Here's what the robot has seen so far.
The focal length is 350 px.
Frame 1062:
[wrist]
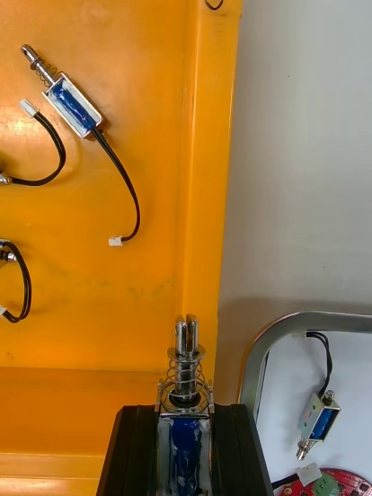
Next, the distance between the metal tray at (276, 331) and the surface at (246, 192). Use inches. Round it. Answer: 3
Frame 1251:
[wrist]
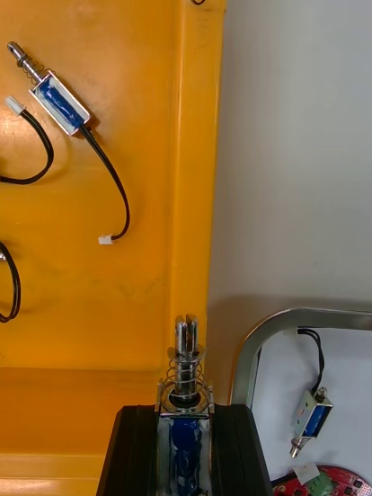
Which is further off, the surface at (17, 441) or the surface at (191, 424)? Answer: surface at (17, 441)
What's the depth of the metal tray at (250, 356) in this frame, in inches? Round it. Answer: 8
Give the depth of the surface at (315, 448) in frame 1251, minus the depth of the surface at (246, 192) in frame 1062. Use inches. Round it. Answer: 2
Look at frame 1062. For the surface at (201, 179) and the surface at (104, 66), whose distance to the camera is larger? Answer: surface at (104, 66)
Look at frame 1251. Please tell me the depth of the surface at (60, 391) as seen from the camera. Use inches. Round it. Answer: 9
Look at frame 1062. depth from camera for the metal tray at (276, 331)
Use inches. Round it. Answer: 8
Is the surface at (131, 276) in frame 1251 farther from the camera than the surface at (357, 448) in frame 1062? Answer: no
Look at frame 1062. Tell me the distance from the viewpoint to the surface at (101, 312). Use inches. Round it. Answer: 9
